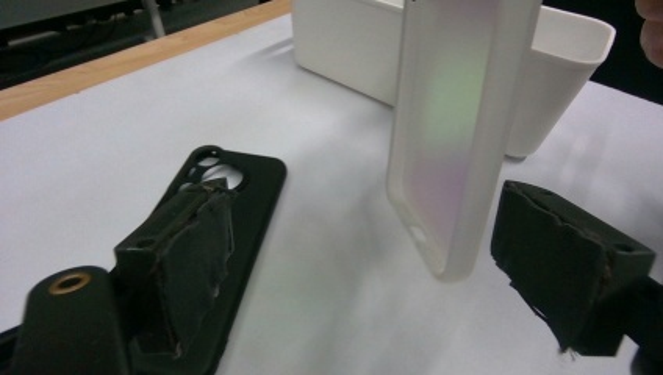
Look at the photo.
Q1. Estimate, in the real 3D scene, the distance from pixel (179, 135) to the black phone case seen at (250, 188).
A1. 102 millimeters or so.

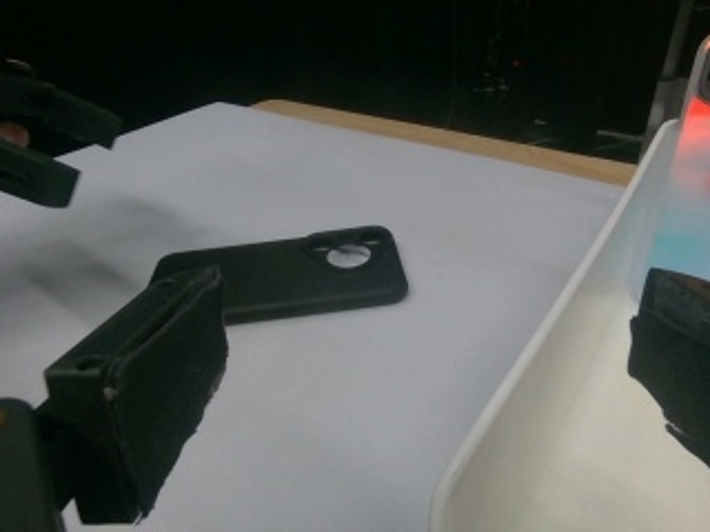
Q2. Estimate, in the real 3D scene, the distance from pixel (675, 60) to pixel (165, 293).
A2. 1734 millimeters or so.

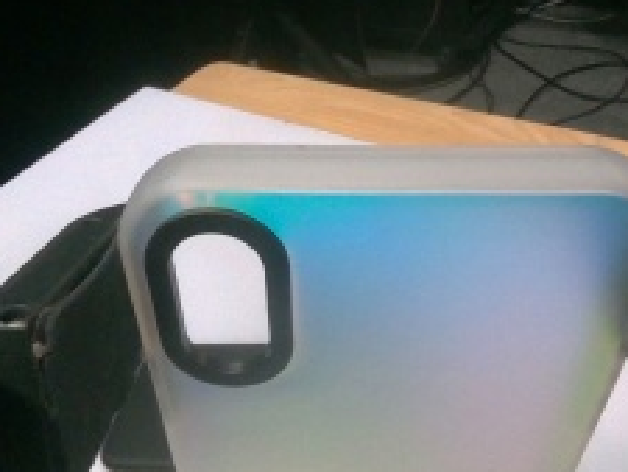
Q3. Estimate, in the real 3D scene, the distance from pixel (224, 51) to pixel (420, 336).
A3. 1628 millimeters or so.

